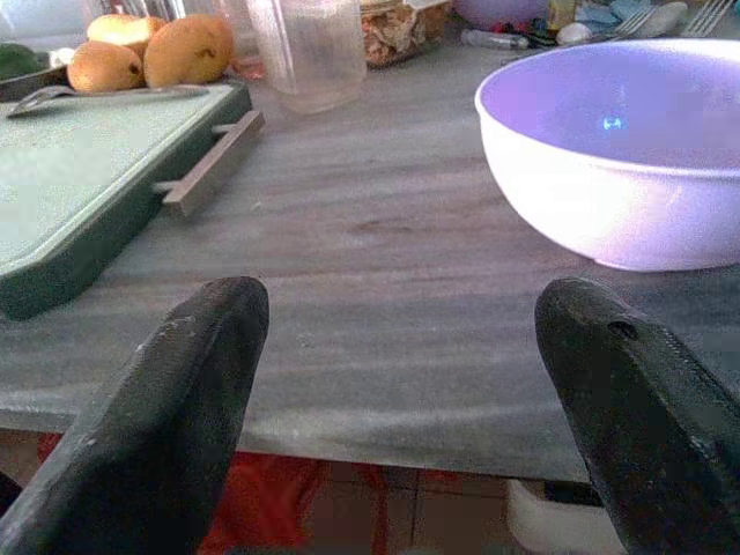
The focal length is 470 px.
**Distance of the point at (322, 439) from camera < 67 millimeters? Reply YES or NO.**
NO.

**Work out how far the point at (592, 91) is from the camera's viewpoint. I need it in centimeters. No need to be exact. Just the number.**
23

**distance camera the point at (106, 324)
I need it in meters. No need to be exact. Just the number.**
0.20

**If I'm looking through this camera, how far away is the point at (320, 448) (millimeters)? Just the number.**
149

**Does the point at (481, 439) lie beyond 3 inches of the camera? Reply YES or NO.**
YES.

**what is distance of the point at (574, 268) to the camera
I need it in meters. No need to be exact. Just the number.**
0.19

